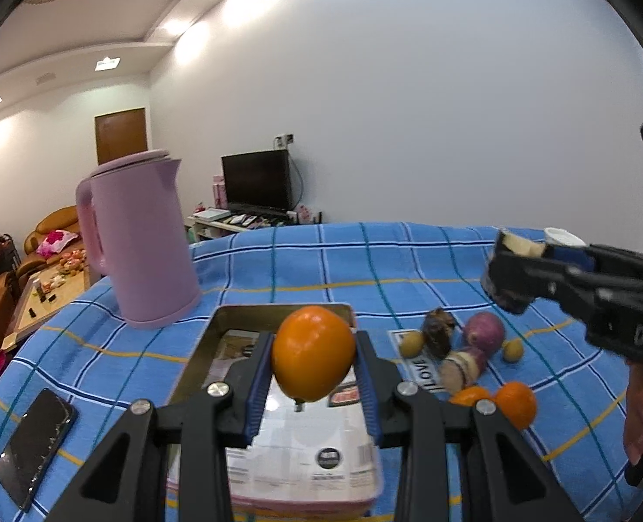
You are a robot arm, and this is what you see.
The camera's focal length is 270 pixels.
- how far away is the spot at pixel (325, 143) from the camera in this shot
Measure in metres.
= 1.637
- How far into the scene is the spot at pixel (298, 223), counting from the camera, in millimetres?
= 1733
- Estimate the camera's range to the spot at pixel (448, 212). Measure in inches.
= 52.2
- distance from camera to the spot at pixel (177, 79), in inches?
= 94.9
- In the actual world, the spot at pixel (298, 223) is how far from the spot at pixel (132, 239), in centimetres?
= 148.6
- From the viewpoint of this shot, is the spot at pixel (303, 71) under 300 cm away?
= yes
